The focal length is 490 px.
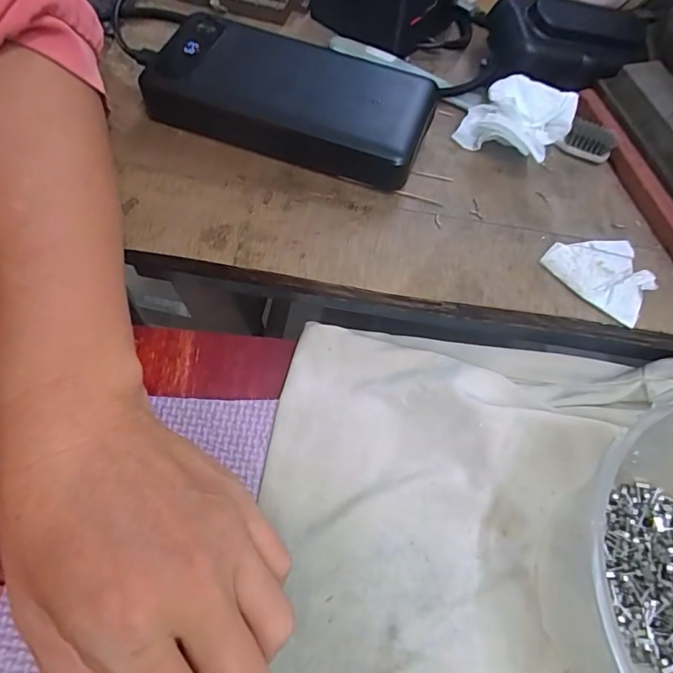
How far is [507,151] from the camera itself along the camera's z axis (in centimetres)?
28.8

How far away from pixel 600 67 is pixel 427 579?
12.14 inches

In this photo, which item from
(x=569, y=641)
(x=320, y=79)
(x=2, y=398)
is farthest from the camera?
(x=320, y=79)

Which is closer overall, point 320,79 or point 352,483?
point 352,483

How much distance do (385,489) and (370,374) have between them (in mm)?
58

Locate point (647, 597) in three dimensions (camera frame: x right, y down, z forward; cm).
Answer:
(13.7, 11.5, 21.5)

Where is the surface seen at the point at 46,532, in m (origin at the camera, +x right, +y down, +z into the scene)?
(-0.086, 0.058, 0.145)

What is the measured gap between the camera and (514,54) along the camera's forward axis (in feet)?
0.951

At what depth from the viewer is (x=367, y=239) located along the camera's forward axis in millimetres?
258

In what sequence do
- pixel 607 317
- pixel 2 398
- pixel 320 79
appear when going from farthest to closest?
pixel 320 79
pixel 607 317
pixel 2 398

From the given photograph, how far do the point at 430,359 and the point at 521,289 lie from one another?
0.189 ft

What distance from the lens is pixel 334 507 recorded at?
0.217 metres

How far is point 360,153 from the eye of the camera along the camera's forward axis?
0.825 feet

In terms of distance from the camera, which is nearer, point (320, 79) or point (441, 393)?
point (441, 393)

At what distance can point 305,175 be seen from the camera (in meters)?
0.273

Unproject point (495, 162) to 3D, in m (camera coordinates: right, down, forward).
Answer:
(0.093, -0.102, 0.288)

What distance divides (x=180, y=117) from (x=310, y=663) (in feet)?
0.904

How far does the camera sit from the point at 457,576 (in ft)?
0.680

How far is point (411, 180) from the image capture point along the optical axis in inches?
10.96

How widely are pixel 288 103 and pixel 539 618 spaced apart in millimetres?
275

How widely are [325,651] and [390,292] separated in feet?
0.517

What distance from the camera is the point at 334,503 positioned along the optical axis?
0.217 meters

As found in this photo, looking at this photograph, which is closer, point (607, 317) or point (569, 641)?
point (569, 641)
